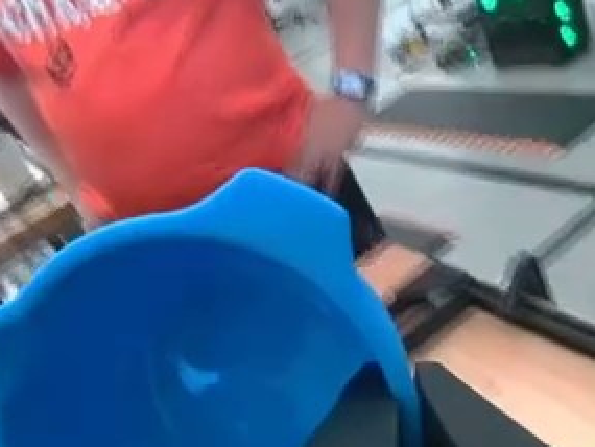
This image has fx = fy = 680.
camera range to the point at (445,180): 250.1 centimetres
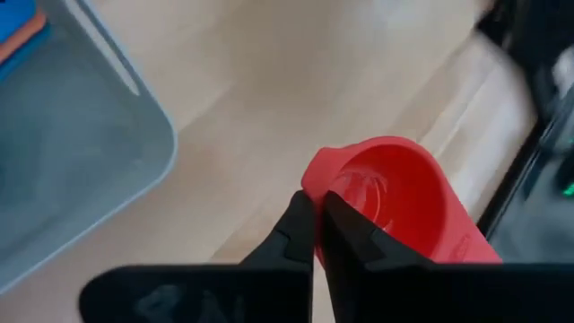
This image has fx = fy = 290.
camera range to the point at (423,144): 35.7 centimetres
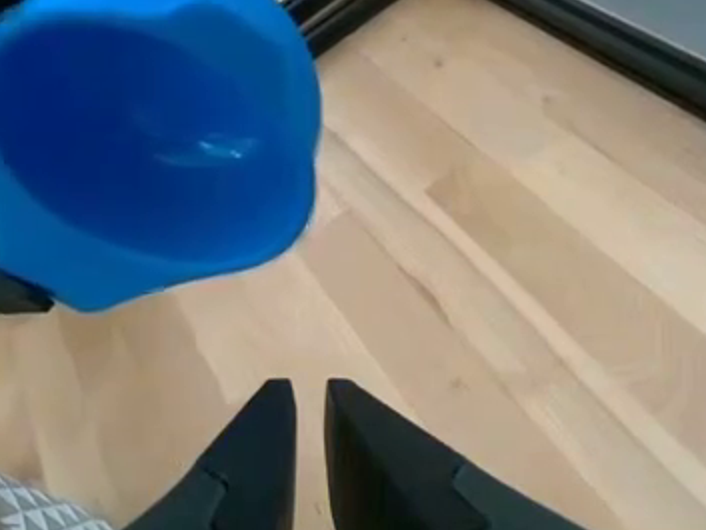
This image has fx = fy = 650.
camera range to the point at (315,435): 37.4 centimetres
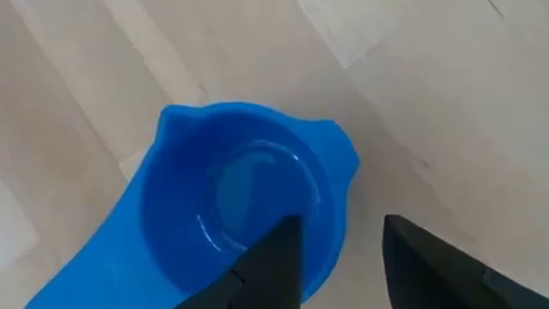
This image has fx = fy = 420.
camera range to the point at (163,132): 11.5 centimetres
